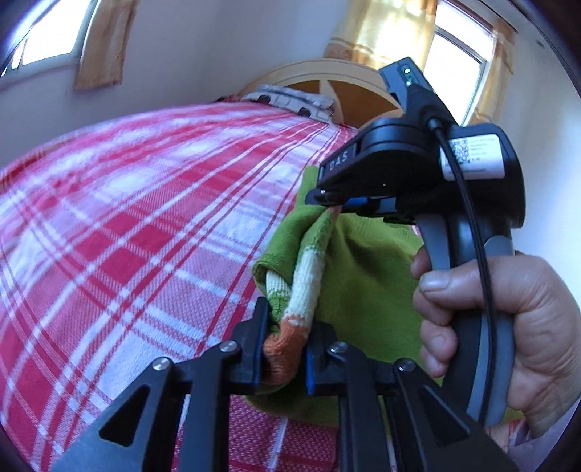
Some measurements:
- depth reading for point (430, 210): 0.092 m
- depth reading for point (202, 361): 0.067 m
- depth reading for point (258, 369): 0.072 m
